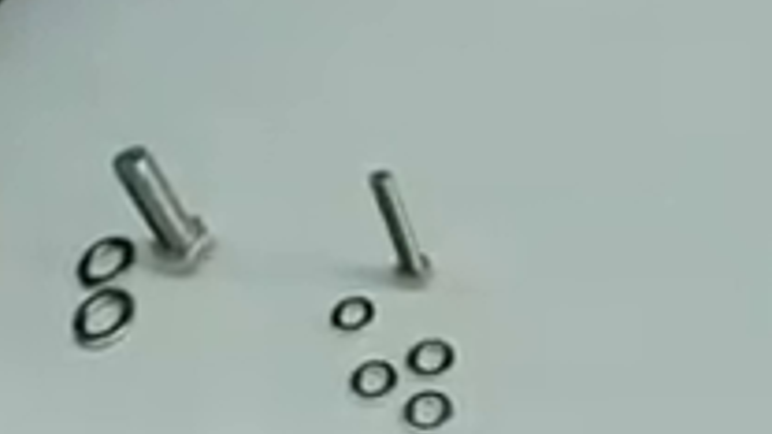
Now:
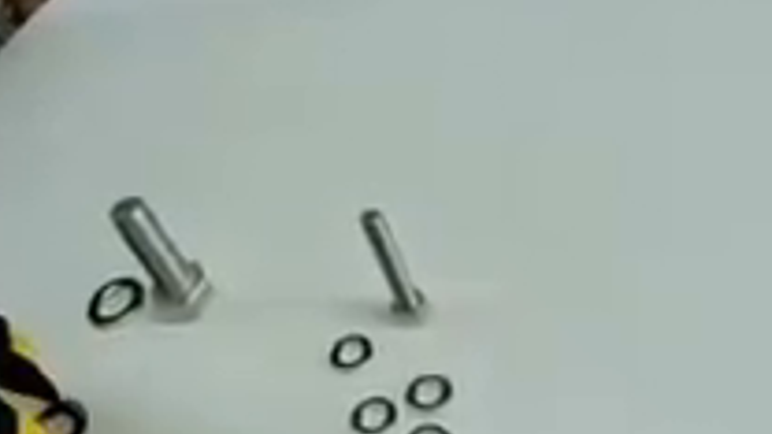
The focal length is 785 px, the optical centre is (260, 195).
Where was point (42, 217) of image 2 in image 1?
[42, 165]
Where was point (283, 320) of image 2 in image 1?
[285, 278]
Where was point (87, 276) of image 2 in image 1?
[81, 231]
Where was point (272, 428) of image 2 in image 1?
[271, 388]
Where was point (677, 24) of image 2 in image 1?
[692, 3]
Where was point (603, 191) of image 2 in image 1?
[612, 165]
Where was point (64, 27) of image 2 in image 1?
out of view
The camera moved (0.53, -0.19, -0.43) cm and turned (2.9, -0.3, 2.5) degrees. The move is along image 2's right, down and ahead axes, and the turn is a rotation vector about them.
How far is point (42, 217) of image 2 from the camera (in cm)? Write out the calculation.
In image 1: (42, 165)
Lens distortion: small
Without the rotation = (42, 165) rotated by (-2.9, 0.3, -2.5) degrees = (46, 214)
Parallax in x = 46 - 42 = 4 px, too small to triangulate
Depth ≈ 53.3 cm
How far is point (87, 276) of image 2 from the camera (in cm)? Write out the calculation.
In image 1: (81, 231)
Lens distortion: small
Without the rotation = (81, 231) rotated by (-2.9, 0.3, -2.5) degrees = (87, 279)
Parallax in y = 279 - 276 = 3 px, too small to triangulate
Depth ≈ 46.1 cm
